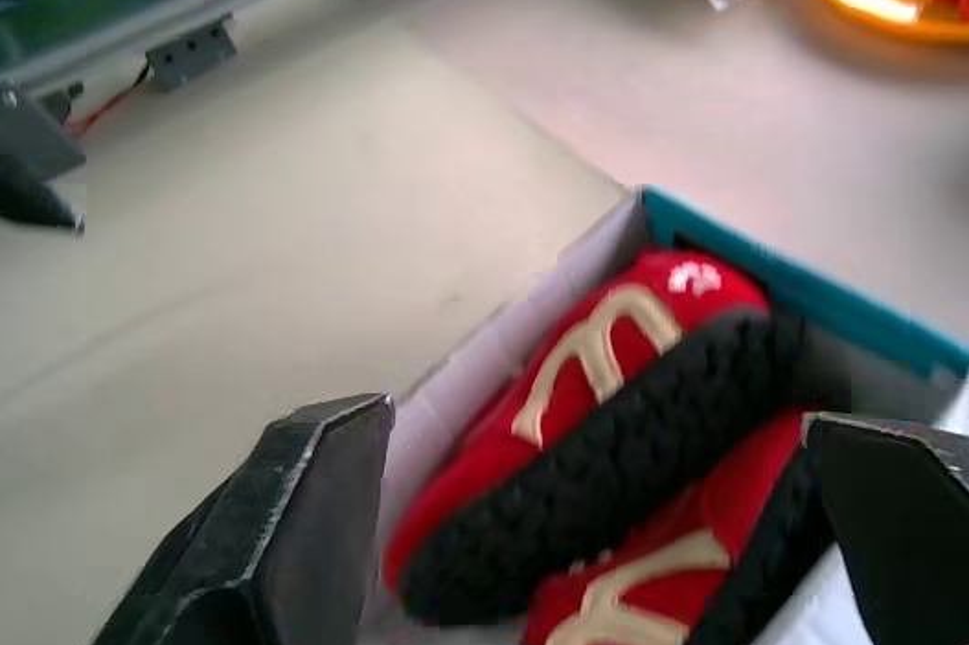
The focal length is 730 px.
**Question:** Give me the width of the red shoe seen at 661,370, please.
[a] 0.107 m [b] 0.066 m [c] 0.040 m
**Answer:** [b] 0.066 m

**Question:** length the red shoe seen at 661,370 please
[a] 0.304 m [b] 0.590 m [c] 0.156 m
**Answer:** [c] 0.156 m

